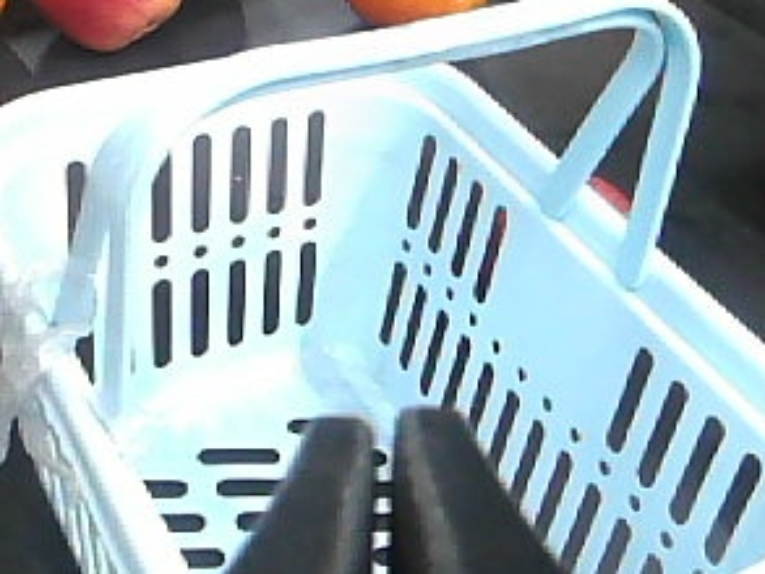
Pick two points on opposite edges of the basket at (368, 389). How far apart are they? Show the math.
Real size ~ 23.3 cm
Opposite edges: (33, 453), (736, 320)
Apparent size = sqrt((736 - 33)**2 + (453 - 320)**2) = 715 px
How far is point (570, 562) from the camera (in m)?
0.466
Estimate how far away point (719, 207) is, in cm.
70.4
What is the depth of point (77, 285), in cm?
33.4
